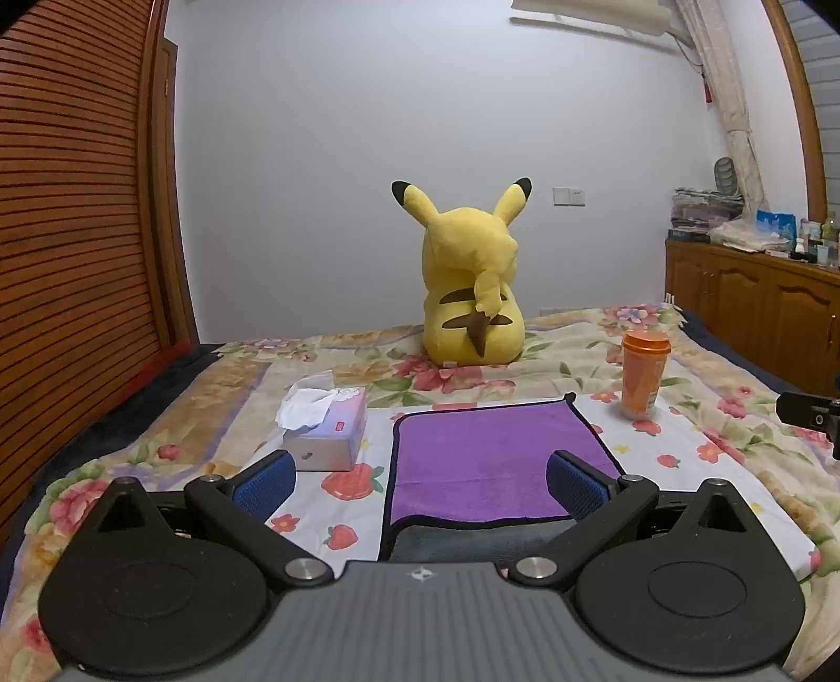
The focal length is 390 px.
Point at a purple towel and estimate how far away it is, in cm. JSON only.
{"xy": [465, 465], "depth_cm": 49.0}
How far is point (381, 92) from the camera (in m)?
1.499
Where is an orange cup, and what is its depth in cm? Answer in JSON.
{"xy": [646, 351], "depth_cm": 51.2}
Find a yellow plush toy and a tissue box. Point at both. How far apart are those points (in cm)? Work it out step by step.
Yellow plush toy: pixel (473, 318), depth ≈ 80.7 cm
Tissue box: pixel (328, 446), depth ≈ 48.2 cm
Offset across the image ≈ 30.0 cm
Depth offset = 80.7 - 48.2 = 32.5 cm
Total distance = √(offset across the image² + depth offset²) = √(30.0² + 32.5²) = 44.2 cm
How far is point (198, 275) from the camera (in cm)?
175.3
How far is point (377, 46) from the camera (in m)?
1.407
